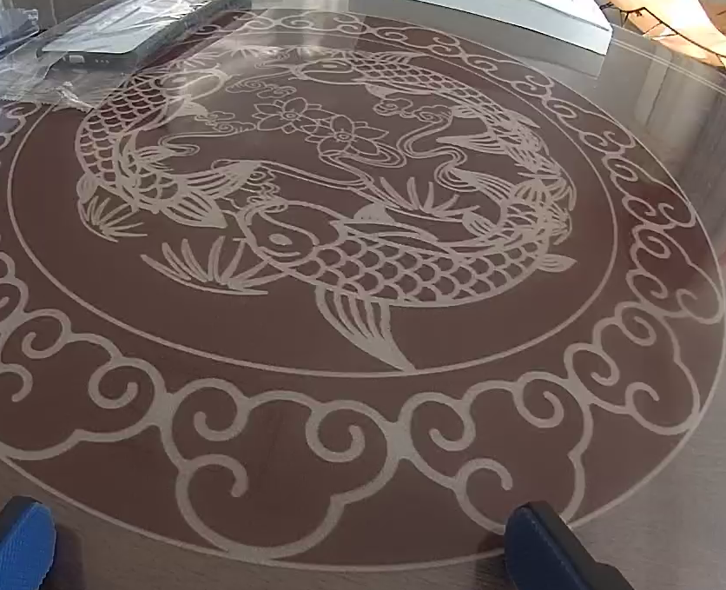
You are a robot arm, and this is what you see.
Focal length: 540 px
Depth of pixel (640, 359) from the viewer? In cm, please.
15.5
Is the distance from the camera to pixel (616, 367) smaller than the distance from the camera to pixel (535, 570)? Reply YES or NO.
NO
What distance is there between pixel (207, 488) and pixel (640, 359)? In cm, please.
13.5
Can you tell if pixel (207, 488) is more than 6 cm away from the camera? Reply YES or NO.
YES
What distance is pixel (37, 387) from the camera at? In cm, please.
12.1
From pixel (43, 14), how far is pixel (415, 62)? In cm, please.
29.1
